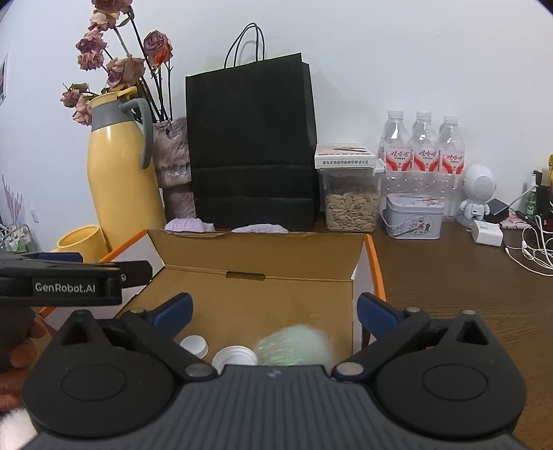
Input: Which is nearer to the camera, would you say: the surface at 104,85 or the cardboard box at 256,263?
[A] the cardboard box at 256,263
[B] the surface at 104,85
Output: [A]
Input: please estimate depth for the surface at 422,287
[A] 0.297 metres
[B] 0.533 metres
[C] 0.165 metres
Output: [A]
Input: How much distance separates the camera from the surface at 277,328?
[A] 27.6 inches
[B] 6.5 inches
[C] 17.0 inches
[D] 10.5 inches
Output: [D]
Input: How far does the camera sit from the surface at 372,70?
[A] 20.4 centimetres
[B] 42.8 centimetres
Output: [B]
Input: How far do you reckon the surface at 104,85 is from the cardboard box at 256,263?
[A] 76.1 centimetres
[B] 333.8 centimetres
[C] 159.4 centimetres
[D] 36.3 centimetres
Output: [A]
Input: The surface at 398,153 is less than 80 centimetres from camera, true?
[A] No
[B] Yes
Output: [B]
